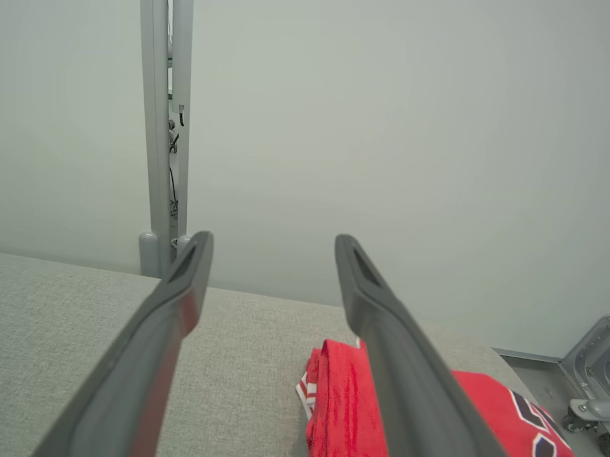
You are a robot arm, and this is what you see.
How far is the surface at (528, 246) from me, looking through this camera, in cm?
67.0 cm.
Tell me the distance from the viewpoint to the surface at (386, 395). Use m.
0.070 m.
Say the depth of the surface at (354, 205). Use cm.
60.4 cm.
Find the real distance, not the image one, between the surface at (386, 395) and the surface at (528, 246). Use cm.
74.6 cm.
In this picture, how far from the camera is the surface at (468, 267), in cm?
69.0 cm.
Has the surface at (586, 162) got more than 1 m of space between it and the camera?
Nope.
